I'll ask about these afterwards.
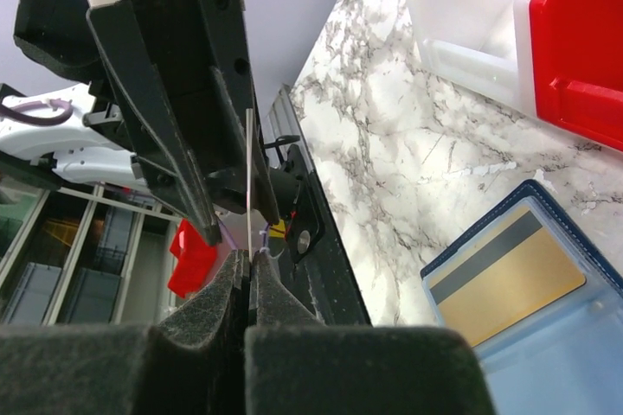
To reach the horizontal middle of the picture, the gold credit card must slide left.
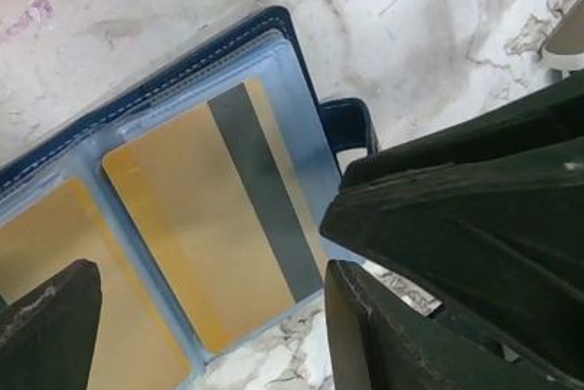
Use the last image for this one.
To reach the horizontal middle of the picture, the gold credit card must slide right.
